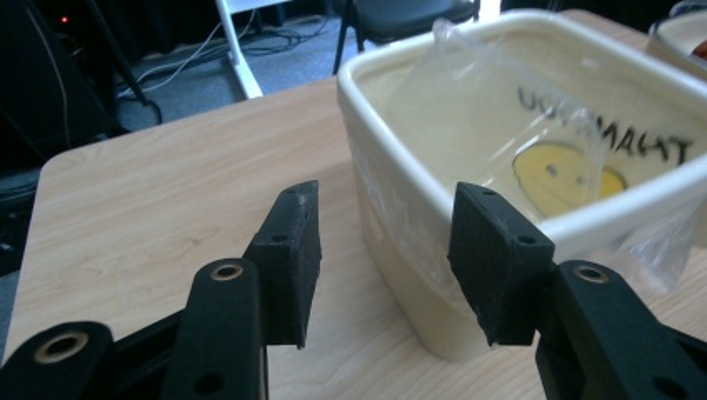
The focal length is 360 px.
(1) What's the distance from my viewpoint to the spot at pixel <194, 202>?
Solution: 34.8 cm.
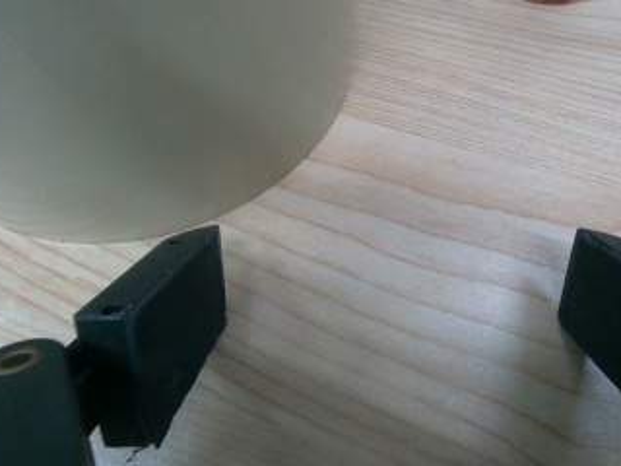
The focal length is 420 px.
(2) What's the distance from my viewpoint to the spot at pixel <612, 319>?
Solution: 7.0 cm.
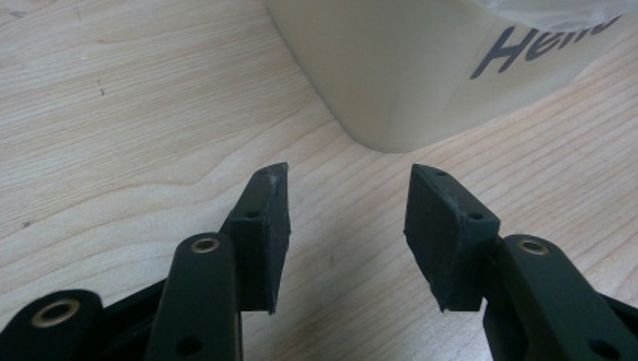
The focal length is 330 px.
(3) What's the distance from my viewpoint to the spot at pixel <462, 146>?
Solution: 15.1 cm.
